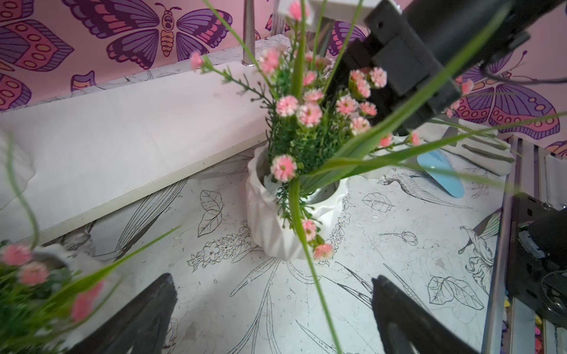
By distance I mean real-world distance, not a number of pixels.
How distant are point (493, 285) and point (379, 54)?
320 millimetres

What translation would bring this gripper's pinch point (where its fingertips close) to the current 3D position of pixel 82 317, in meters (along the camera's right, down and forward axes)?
(-0.124, 0.037, 0.033)

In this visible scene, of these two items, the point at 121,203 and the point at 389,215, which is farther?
the point at 389,215

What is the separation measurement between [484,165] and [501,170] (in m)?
0.03

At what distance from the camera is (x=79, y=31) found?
38.0 centimetres

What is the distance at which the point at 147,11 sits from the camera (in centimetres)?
43.3

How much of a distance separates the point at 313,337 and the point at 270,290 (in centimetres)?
5.7

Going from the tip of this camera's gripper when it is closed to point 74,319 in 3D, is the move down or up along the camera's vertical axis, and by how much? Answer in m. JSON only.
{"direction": "down", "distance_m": 0.037}

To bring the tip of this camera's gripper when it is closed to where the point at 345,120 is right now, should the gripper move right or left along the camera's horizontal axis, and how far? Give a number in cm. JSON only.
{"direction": "right", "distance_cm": 3.9}

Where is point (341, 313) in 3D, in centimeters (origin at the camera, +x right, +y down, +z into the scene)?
(7.2, 14.1, 21.2)

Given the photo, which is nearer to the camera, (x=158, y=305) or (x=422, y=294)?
(x=158, y=305)

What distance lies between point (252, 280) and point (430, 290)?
8.39 inches

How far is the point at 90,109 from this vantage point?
0.27 m

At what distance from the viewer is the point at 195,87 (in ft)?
1.07

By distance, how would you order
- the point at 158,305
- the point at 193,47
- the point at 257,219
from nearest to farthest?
the point at 158,305, the point at 257,219, the point at 193,47

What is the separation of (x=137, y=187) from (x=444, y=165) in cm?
45.6

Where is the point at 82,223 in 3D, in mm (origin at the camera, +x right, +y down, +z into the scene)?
(-176, 44, 183)

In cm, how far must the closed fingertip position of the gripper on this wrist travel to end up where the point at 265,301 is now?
14.0

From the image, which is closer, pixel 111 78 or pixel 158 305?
pixel 158 305

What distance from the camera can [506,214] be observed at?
1.051ft

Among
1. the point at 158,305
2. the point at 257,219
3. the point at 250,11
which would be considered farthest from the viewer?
the point at 250,11

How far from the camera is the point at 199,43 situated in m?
0.55

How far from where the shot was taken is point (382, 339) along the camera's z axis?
91 mm

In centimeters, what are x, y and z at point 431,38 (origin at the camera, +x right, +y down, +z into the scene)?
(8.7, -6.9, 10.9)

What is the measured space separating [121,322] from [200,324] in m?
0.16

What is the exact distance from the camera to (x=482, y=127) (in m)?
0.47

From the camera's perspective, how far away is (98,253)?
220 mm
